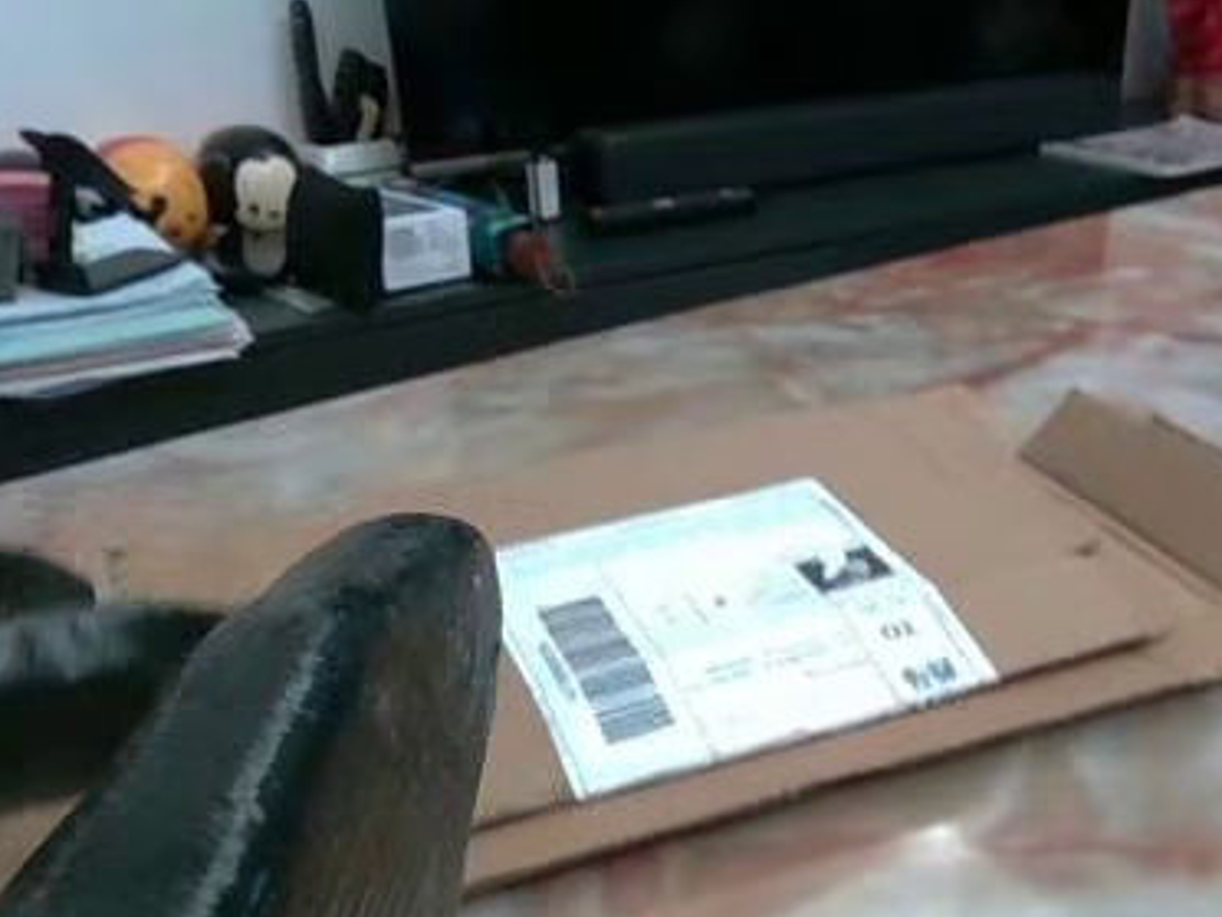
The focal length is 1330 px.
Does the white box at (418, 231) fit in 150 mm of space side to side?
[A] No
[B] Yes
[B]
What's the camera depth reading for the white shipping label at (688, 639)?
[A] 46 mm
[B] 164 mm
[C] 87 mm
[D] 309 mm
[D]
